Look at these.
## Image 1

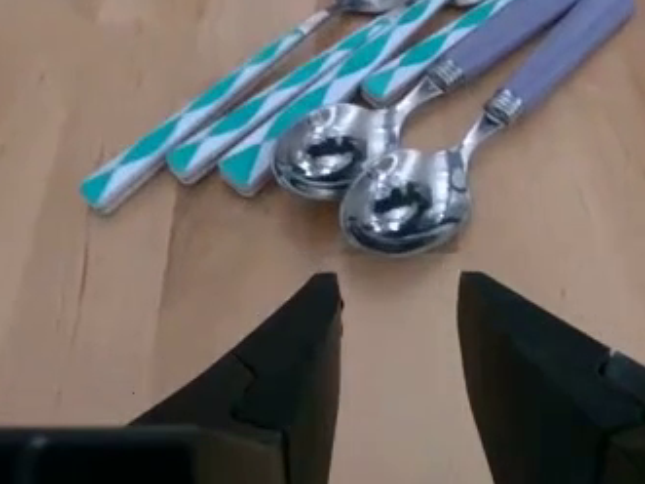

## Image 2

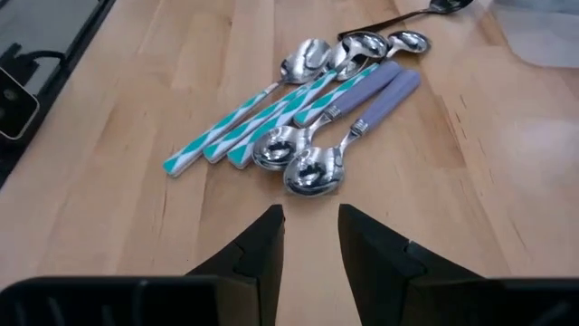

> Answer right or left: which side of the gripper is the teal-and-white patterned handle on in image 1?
left
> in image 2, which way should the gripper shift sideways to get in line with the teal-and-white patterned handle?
left
